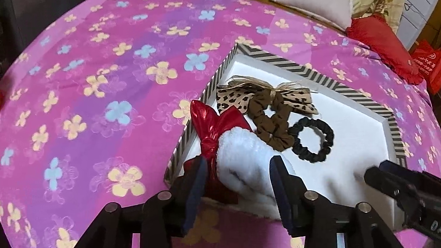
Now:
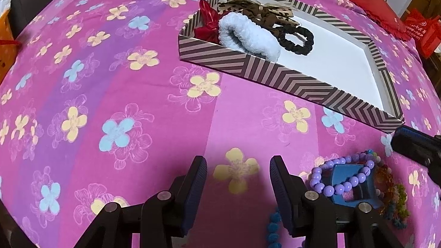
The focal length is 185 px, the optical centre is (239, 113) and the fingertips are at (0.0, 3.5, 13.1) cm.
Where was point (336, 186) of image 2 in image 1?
out of view
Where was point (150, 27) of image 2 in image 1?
[133, 122]
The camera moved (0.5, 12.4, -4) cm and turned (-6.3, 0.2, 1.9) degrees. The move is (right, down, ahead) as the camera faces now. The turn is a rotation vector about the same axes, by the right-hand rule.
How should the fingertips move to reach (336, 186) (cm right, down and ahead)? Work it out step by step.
Match in image 1: out of view, so can't triangulate
Estimated depth ≈ 13.4 cm
Right of the camera ≈ 8.4 cm
Down from the camera ≈ 6.3 cm
From the fingertips = (right, down, depth) − fingertips = (8.4, 6.3, 13.4) − (0.0, 3.5, 13.1) = (8.4, 2.8, 0.3) cm
If I closed now, would that point be between the fingertips? no
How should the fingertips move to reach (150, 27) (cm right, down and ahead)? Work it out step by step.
Match in image 1: (133, 122)
Lens distortion: too large to triangulate
Estimated depth ≈ 23.7 cm
Right of the camera ≈ -13.4 cm
Down from the camera ≈ -13.0 cm
From the fingertips = (right, down, depth) − fingertips = (-13.4, -13.0, 23.7) − (0.0, 3.5, 13.1) = (-13.4, -16.5, 10.6) cm
If I closed now, would that point be between the fingertips? no
